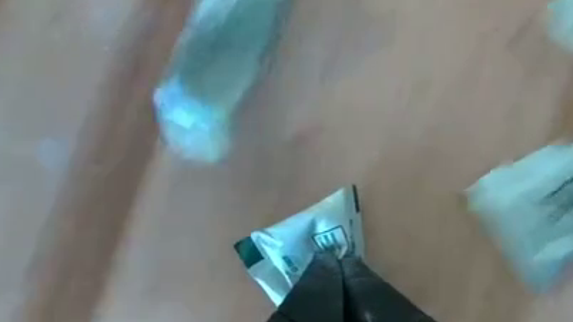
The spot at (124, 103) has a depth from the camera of 4.2 in.
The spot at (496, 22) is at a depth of 4.5 in.
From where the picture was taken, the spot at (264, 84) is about 4.3 in away.
